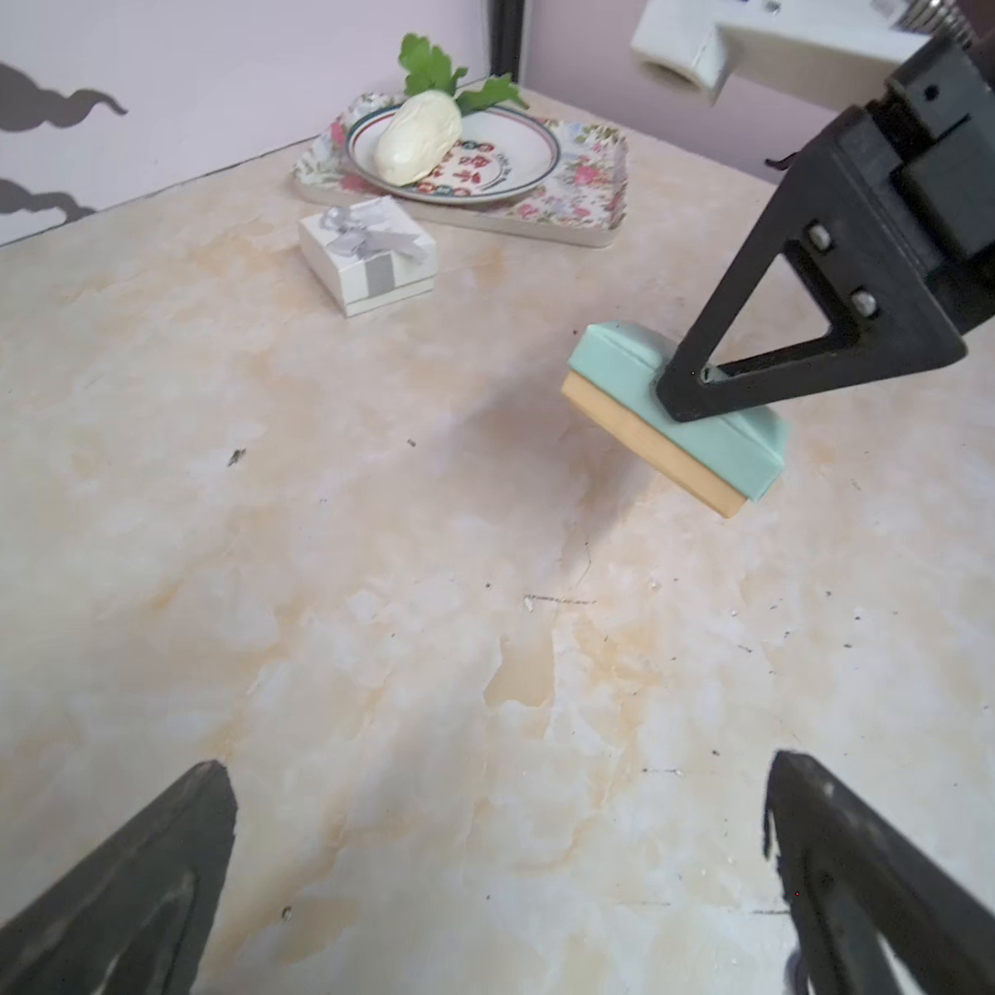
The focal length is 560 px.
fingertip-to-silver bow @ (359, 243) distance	36 centimeters.
